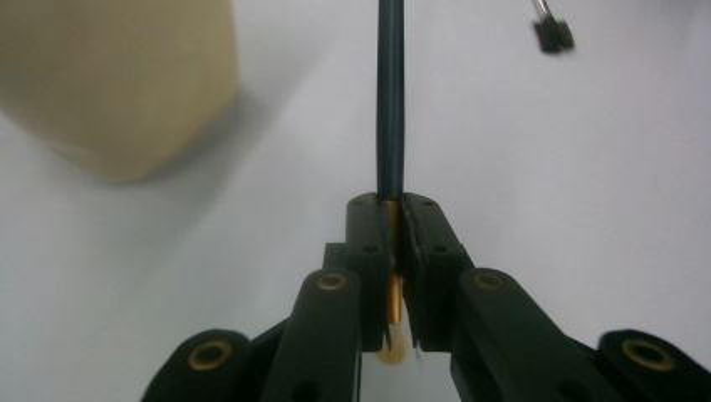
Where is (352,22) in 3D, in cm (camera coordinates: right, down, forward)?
(-0.1, -10.5, 21.3)

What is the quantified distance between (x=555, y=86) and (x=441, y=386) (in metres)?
0.193

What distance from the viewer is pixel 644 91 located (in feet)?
0.805

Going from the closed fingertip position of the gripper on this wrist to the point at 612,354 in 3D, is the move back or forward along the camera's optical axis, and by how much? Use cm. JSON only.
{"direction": "back", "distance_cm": 5.9}

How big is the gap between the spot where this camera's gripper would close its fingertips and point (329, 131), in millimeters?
88

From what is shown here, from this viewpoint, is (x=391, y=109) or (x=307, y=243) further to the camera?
(x=307, y=243)

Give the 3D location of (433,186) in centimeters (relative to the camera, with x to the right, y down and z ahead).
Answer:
(4.1, -0.7, 18.8)

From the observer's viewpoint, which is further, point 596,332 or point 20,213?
point 596,332

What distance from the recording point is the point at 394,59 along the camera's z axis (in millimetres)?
87

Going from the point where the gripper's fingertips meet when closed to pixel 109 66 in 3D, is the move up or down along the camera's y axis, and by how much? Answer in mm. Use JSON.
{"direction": "up", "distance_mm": 44}

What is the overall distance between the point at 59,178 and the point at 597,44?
0.327 metres

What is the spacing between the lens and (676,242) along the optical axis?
0.685ft

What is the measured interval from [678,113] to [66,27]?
330mm

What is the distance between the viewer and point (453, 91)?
211mm

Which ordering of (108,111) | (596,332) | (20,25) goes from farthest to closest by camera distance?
(596,332) > (108,111) > (20,25)

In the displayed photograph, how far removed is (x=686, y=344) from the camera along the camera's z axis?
18.8cm

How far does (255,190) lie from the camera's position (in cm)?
16.8

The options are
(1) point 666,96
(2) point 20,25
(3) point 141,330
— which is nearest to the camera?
(2) point 20,25

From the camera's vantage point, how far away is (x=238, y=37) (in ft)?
0.634

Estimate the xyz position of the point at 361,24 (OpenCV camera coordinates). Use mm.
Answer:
(4, -104, 214)

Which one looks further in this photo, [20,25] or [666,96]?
[666,96]

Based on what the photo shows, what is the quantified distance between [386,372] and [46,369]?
0.128m

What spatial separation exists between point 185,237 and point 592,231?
0.209 metres

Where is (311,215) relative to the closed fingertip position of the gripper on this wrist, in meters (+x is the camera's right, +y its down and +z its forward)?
(-0.031, 0.000, 0.057)

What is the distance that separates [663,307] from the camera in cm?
19.2

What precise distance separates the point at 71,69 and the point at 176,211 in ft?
0.251

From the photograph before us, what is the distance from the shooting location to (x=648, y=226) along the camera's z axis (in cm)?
20.8
